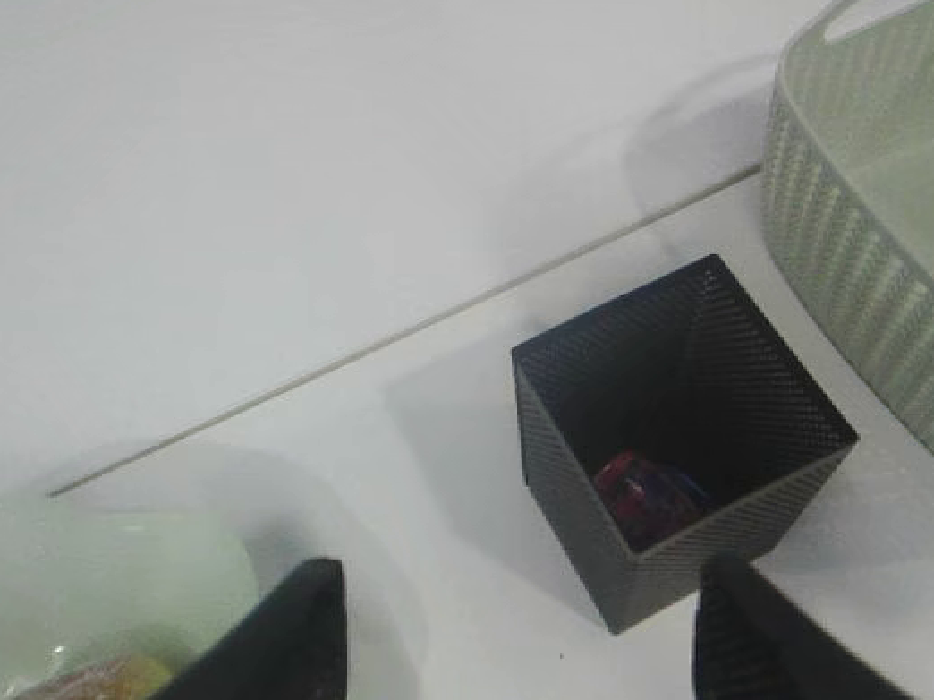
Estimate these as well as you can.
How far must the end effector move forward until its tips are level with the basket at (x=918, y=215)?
About 11.7 inches along the axis.
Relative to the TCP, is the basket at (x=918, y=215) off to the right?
yes
